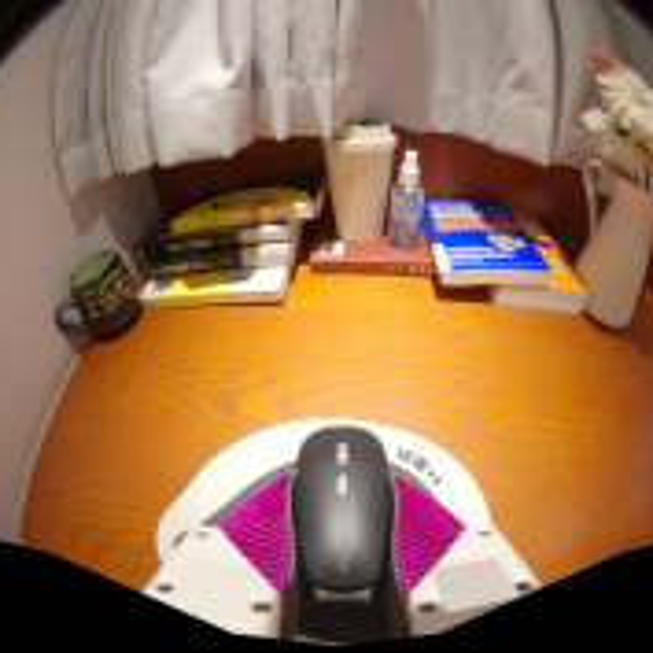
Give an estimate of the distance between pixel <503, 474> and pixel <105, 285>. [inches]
Approximately 18.6 in.
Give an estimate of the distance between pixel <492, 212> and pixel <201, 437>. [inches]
Approximately 19.6 in.
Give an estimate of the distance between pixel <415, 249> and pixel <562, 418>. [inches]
Approximately 11.0 in.
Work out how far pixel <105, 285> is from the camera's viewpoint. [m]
The camera is 0.329 m from pixel <105, 285>.
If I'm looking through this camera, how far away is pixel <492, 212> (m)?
It's 0.436 m away.
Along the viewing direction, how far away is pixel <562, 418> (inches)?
Roughly 9.8 in.
